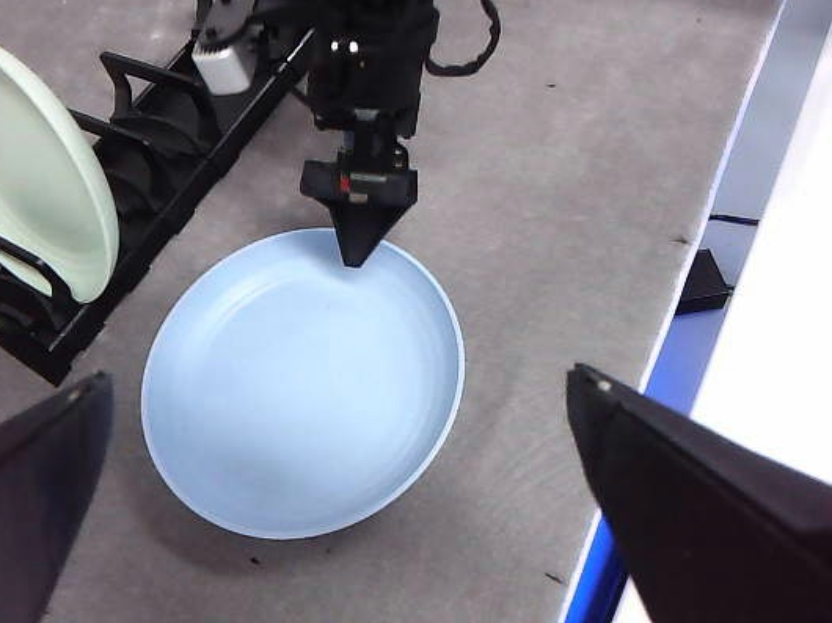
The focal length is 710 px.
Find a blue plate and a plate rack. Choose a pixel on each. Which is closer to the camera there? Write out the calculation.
Blue plate: pixel (299, 389), depth: about 44.6 cm
Plate rack: pixel (171, 170), depth: about 55.4 cm
Compare the depths: 44.6 < 55.4
Answer: blue plate
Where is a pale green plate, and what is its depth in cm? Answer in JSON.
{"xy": [0, 154], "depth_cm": 49.0}
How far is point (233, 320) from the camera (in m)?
0.48
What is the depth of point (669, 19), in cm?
55.2
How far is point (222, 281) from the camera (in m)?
0.48
